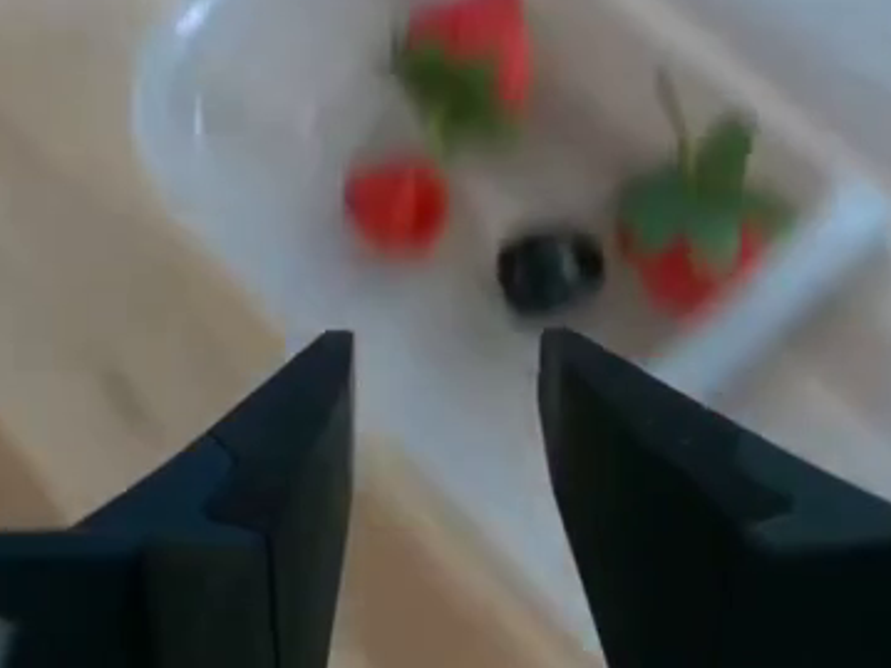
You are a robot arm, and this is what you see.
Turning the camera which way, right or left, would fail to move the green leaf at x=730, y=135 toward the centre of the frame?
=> Left
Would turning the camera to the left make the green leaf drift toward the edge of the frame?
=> Yes
